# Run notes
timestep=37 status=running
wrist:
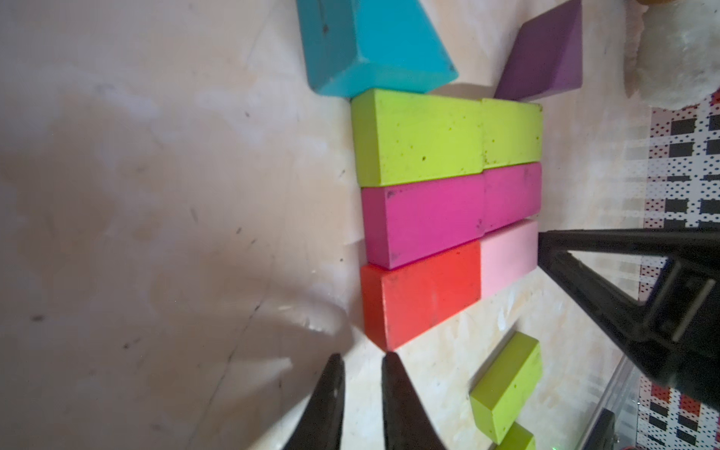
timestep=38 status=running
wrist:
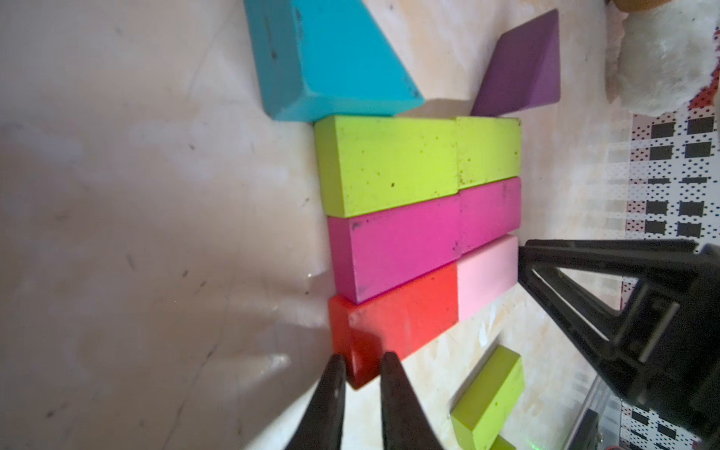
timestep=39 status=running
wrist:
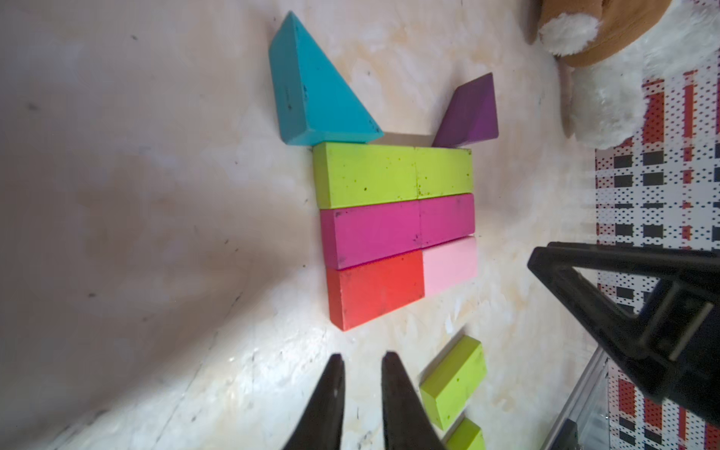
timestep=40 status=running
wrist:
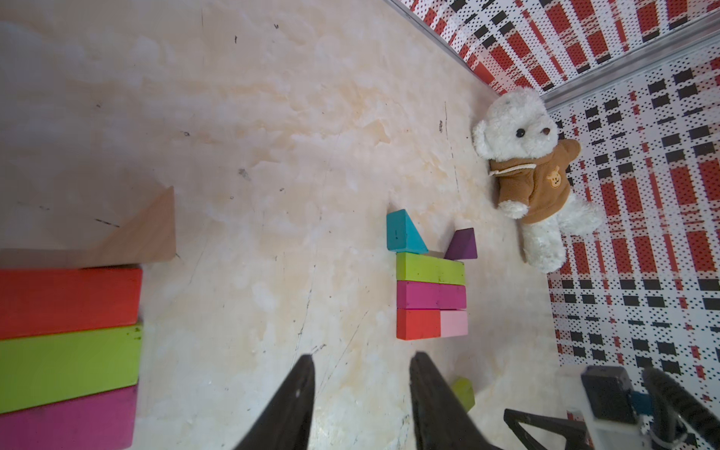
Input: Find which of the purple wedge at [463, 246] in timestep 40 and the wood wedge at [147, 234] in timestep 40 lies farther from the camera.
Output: The purple wedge
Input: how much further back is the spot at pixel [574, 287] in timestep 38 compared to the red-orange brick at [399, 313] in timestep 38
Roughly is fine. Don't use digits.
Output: Two inches
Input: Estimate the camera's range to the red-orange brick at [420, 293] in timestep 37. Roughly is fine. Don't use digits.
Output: Four inches
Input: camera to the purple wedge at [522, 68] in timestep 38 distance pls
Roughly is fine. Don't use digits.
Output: Five inches
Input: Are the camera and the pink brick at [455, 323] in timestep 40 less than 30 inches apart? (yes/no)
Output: Yes
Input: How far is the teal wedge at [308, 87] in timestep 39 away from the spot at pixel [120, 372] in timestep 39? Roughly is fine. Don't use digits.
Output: Five inches
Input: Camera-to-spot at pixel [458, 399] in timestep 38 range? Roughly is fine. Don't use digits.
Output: Six inches
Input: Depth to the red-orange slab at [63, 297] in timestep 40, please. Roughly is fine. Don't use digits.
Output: Five inches
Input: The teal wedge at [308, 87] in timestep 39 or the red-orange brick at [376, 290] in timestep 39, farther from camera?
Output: The red-orange brick
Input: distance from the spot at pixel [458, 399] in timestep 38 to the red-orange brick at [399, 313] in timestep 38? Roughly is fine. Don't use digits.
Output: Four inches
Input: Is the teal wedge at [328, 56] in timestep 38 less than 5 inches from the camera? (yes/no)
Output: Yes
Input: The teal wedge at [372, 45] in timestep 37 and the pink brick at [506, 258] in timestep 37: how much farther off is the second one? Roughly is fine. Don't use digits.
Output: Three inches
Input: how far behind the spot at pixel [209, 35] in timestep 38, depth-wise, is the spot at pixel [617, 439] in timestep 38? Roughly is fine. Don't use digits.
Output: Seventeen inches
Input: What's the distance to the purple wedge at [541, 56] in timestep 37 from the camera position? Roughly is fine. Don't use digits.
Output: Five inches
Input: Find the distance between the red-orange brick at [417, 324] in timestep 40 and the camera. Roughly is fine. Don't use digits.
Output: Eleven inches
